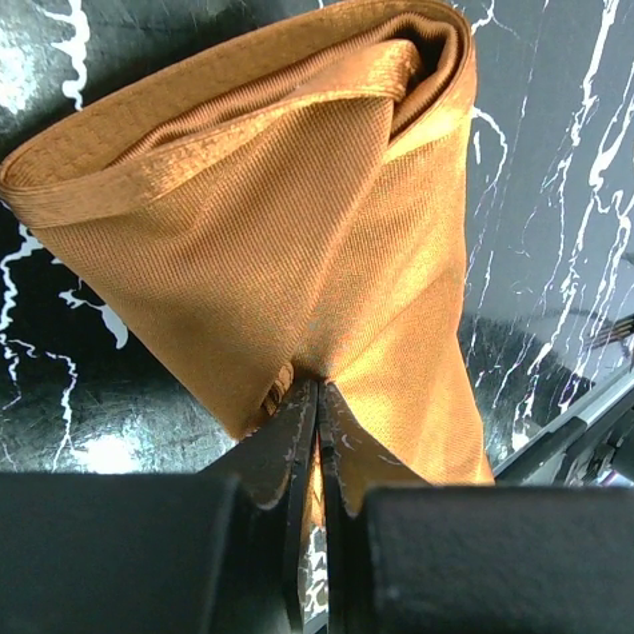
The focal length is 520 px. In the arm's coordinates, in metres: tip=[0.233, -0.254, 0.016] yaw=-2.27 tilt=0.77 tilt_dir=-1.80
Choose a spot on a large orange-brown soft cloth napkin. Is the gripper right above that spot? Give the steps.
Large orange-brown soft cloth napkin: at (256, 200)
Going straight down, the gripper lands at: (296, 378)
Error right in the picture ≈ -0.018 m
Error up in the picture ≈ 0.060 m
Picture right, in the arm's axes = (cos(yaw), sin(yaw)) = (cos(-2.27), sin(-2.27)) = (-0.644, -0.765)
Picture up, in the arm's axes = (-sin(yaw), cos(yaw)) = (0.765, -0.644)
Move = error right × picture right + error up × picture up = -0.018 × (-0.644, -0.765) + 0.060 × (0.765, -0.644) = (0.057, -0.025) m
Goal = tip + move = (0.233, -0.254) + (0.057, -0.025) = (0.290, -0.279) m
Length of the move = √(0.057² + (-0.025)²) = 0.062 m
Lined up (within 0.02 m)? 0.062 ≥ 0.02, so no
